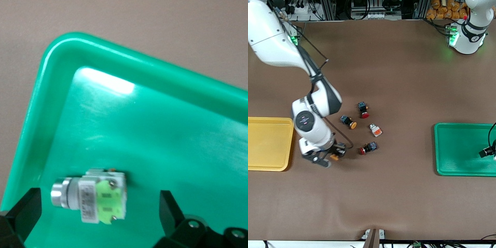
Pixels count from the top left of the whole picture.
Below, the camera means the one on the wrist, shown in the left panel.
**Question:** Hand frame: the green tray near (194, 148)'s up/down offset from the tool axis?
a) 41 millimetres down
b) 41 millimetres up
**Answer:** b) 41 millimetres up

**Question:** Left or right of the gripper: the green tray near (194, 148)?
a) left
b) right
**Answer:** b) right

